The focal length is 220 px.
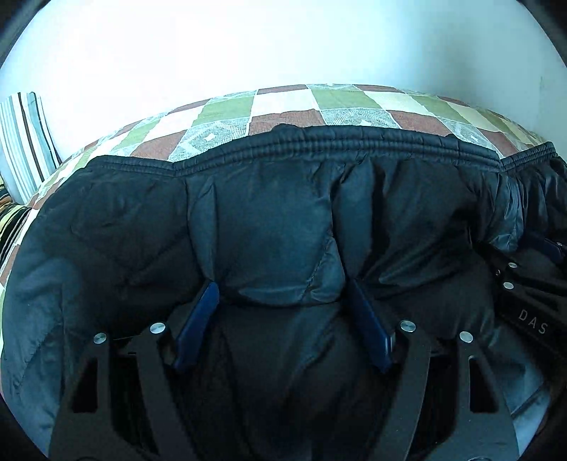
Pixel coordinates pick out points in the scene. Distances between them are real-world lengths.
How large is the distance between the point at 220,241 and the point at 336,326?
0.245 feet

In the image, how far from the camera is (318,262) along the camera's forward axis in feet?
0.354

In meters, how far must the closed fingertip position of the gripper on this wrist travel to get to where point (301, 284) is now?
0.029

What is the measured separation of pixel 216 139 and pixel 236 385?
0.221m

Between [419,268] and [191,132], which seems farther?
[191,132]

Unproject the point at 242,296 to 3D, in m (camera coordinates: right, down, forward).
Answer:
(-0.020, 0.033, 0.106)

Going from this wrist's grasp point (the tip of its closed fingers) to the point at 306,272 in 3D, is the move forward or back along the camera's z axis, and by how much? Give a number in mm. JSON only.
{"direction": "back", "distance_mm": 24}

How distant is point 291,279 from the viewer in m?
0.106

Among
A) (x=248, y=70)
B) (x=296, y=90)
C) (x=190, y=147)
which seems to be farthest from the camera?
(x=248, y=70)

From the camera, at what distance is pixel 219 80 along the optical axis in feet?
1.295

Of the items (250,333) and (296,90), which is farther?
(296,90)

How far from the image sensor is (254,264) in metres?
0.110

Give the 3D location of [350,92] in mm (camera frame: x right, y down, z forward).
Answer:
(113, -229, 293)

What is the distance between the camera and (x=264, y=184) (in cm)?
12.3

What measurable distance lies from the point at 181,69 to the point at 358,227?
1.750 feet

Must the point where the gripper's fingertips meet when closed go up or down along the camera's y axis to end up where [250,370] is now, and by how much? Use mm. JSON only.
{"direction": "down", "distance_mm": 25}

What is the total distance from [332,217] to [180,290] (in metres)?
0.091

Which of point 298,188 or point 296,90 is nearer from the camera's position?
point 298,188

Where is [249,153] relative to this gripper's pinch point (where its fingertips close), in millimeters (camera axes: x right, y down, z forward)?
(-21, -87, 6)

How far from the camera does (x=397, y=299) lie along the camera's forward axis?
0.304ft

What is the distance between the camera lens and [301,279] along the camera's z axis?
106 millimetres

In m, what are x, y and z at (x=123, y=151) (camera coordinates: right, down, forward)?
(-0.244, -0.124, 0.253)

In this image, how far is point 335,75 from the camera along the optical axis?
15.05 inches

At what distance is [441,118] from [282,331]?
352mm

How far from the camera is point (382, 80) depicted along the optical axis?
37.5 centimetres

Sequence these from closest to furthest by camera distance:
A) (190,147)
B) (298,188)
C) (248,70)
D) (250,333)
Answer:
(250,333) < (298,188) < (190,147) < (248,70)

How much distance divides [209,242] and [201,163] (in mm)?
66
